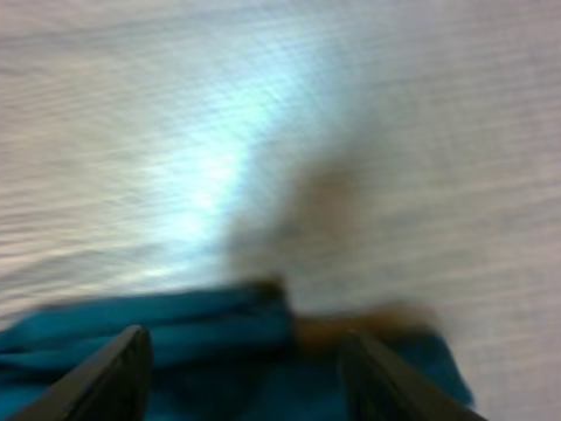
What distance lies between the cloth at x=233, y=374 and the tips of the gripper? (in centimeters)
8
